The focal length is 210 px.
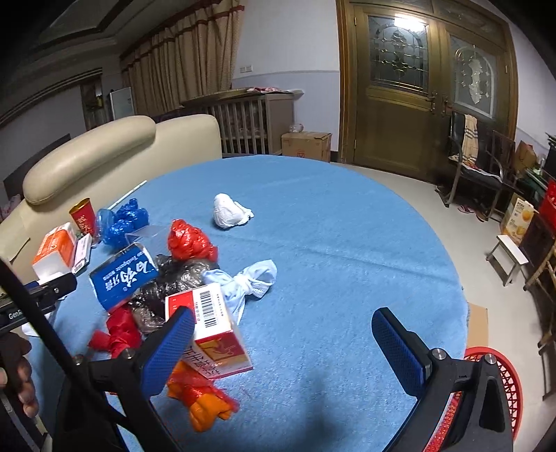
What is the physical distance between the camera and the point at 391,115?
179.5cm

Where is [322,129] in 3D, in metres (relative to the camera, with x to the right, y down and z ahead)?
(0.474, -1.344, 2.201)

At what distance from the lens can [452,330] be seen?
0.173 m

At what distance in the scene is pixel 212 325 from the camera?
0.118 m

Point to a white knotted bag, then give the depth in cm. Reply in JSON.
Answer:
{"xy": [250, 282], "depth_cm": 21.8}

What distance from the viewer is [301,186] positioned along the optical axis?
46.2 centimetres

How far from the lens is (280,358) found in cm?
18.0

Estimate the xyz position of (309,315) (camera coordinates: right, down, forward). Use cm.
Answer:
(2.9, 7.6, 21.7)

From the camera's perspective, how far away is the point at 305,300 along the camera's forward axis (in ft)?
0.763

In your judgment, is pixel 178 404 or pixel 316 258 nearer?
pixel 178 404

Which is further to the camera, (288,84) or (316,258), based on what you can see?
(288,84)

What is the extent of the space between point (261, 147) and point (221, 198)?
1.869 m

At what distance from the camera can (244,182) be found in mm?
495

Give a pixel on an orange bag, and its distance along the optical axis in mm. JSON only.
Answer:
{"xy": [205, 399], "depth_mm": 122}

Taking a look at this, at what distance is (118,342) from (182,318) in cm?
13.6

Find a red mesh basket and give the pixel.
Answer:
(512, 382)

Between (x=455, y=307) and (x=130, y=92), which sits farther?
(x=130, y=92)

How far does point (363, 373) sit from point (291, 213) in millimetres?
282

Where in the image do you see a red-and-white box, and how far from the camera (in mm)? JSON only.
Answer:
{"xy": [212, 327], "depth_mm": 117}

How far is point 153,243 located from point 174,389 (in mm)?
165

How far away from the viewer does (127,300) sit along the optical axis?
18.3 centimetres
